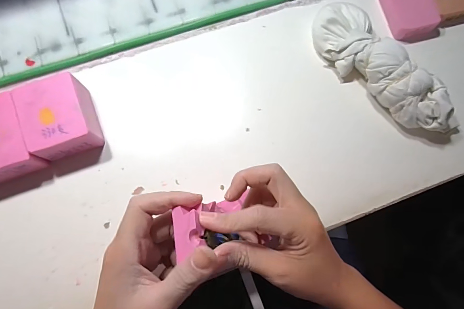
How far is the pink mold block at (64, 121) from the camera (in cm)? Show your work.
Opposite edges: (46, 77), (69, 156)
Actual span ≈ 8.0 cm
Span in the image = sqrt((69 - 46)^2 + (156 - 77)^2) = 82 px
Focal length ≈ 300 px
Distance = focal length * actual span / span in the image = 300 * 8.0 / 82 = 29.3 cm
